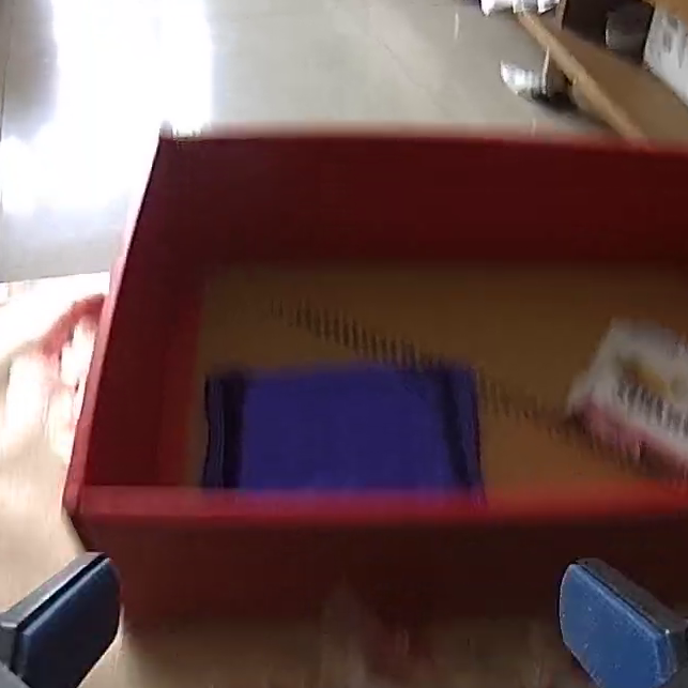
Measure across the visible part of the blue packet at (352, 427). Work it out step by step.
True span: about 10.2 cm
Endpoints: (205, 427), (479, 427)
Apparent span = 479 - 205 = 274 px
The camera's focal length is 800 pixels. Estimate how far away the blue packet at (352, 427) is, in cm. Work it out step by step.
Depth = focal length * true span / apparent span = 800 * 10.2 / 274 = 29.8 cm
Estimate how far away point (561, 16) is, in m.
0.933
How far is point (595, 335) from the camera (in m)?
0.335
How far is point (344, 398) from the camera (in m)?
0.291
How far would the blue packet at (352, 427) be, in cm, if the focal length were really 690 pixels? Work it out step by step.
Depth = focal length * true span / apparent span = 690 * 10.2 / 274 = 25.7 cm
